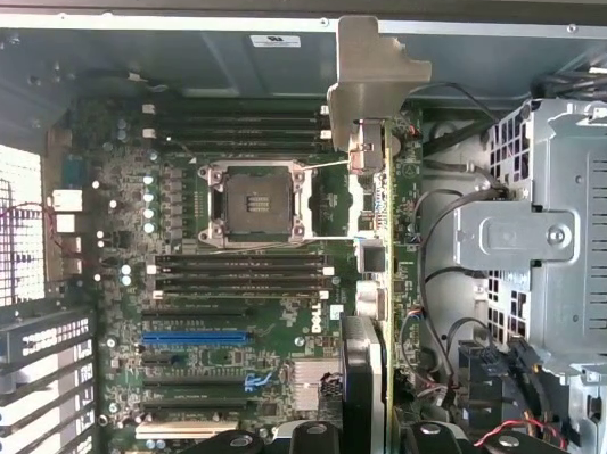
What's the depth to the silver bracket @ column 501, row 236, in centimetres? 32 cm, roughly.
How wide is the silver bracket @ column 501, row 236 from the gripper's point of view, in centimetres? My estimate is 5 cm.
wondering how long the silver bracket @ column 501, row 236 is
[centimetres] It comes to about 9 cm.
